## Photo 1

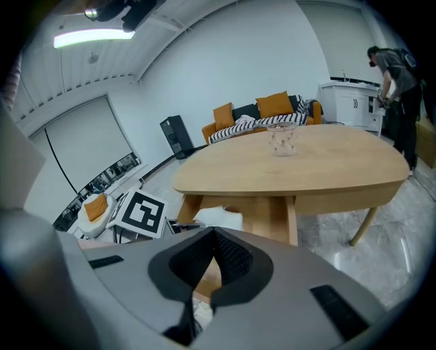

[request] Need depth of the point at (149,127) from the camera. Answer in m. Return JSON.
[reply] {"value_m": 2.46}
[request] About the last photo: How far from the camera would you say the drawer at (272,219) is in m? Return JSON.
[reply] {"value_m": 0.25}
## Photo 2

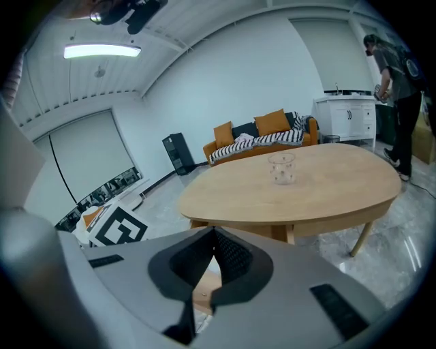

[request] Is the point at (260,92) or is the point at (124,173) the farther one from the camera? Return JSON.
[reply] {"value": "point at (124,173)"}
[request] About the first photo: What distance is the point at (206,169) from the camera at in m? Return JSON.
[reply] {"value_m": 0.38}
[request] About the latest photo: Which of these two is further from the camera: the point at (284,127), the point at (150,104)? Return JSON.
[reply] {"value": "point at (150,104)"}
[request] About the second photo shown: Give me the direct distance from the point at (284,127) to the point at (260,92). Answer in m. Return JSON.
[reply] {"value_m": 0.76}
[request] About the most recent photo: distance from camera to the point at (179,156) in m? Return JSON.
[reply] {"value_m": 2.36}
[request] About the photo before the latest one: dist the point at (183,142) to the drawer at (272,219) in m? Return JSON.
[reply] {"value_m": 2.52}
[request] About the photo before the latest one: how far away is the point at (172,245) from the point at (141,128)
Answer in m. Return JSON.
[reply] {"value_m": 3.24}
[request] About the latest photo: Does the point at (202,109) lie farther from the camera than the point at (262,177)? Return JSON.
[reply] {"value": true}
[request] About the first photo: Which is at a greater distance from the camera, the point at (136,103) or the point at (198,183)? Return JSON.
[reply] {"value": "point at (136,103)"}
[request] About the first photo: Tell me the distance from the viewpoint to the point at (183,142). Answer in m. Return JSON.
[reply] {"value_m": 2.40}
